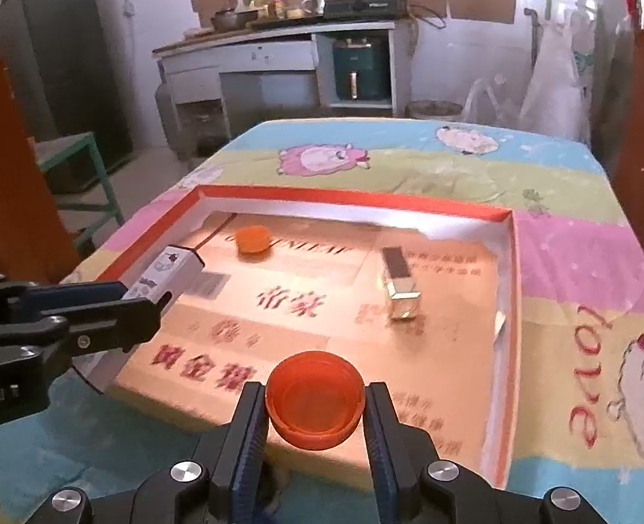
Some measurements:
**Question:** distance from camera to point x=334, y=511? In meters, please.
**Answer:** Its depth is about 0.164 meters.

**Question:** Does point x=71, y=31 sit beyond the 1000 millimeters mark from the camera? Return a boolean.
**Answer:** True

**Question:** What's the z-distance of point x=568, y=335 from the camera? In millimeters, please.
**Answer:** That's 232 millimeters.

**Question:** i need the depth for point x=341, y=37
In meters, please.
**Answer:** Approximately 1.570 meters.

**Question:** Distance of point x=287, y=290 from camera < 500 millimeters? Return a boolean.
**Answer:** True

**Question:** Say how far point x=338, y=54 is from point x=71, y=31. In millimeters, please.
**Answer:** Somewhere around 1773 millimeters.

